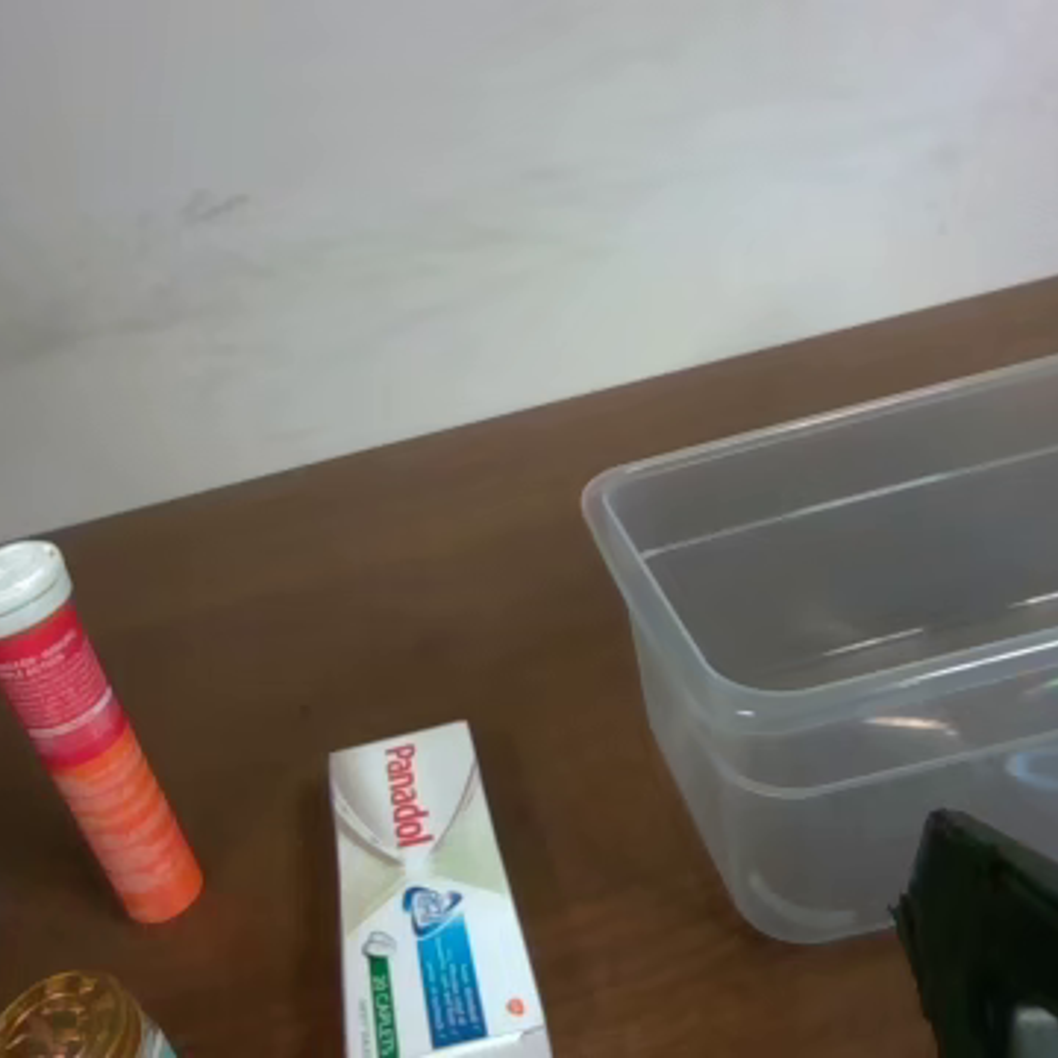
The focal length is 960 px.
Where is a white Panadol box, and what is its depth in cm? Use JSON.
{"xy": [436, 965], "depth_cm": 25.5}
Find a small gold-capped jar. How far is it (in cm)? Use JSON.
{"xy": [72, 1018], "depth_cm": 23.2}
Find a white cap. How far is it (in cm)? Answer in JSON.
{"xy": [4, 589], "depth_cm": 25.3}
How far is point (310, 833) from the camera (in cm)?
34.3
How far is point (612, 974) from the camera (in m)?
0.27
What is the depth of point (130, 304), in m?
0.57
